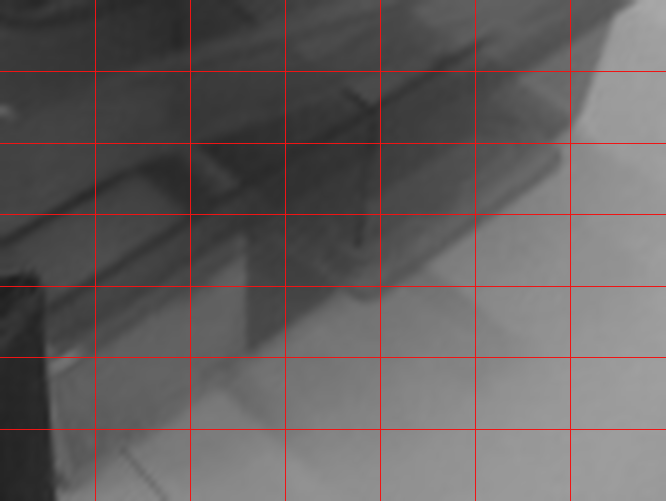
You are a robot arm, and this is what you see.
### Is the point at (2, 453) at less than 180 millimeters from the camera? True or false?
true

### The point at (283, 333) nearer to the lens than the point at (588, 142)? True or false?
true

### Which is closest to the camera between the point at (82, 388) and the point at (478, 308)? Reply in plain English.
It's the point at (82, 388).

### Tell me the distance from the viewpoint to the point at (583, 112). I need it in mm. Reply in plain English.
221 millimeters or so.

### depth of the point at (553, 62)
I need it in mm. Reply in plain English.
The camera is 188 millimeters from the point at (553, 62).

